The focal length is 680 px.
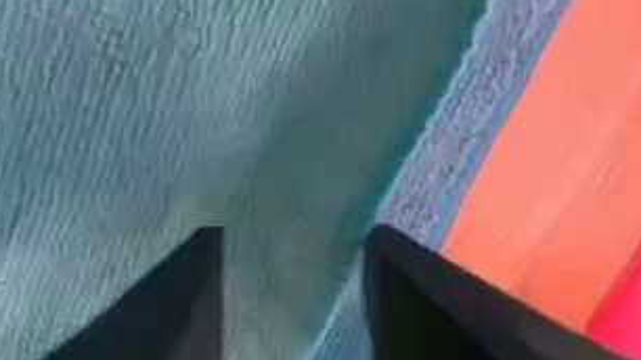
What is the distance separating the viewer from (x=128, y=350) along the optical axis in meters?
0.065

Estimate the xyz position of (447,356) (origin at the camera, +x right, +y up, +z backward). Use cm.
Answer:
(1.3, -1.9, -7.7)

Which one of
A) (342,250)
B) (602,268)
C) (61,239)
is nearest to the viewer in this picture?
(61,239)

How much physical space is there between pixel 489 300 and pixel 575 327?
0.111 metres

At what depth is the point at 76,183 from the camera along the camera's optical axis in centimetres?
11.1

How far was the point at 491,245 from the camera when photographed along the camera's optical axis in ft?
0.508

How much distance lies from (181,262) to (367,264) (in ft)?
0.098

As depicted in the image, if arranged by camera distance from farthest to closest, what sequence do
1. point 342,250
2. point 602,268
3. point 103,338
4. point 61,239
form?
point 602,268
point 342,250
point 61,239
point 103,338

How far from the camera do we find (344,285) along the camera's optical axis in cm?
14.2

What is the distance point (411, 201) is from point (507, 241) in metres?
0.030

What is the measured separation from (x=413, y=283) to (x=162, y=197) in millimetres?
51

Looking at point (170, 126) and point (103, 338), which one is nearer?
point (103, 338)

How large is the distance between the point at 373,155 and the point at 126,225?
0.047m

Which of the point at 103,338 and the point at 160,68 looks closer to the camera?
the point at 103,338

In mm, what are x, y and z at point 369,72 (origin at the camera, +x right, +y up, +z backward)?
(8, 19, -120)

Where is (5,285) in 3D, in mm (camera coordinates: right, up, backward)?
(-56, -19, -117)

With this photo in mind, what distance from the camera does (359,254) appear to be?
0.457ft

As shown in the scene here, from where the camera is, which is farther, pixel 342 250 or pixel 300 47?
pixel 342 250

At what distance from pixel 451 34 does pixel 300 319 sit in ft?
0.209

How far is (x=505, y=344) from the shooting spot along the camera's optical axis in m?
0.071

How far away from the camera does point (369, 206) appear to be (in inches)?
5.32

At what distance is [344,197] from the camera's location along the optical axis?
0.132 meters

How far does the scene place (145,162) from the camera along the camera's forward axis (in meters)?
0.113
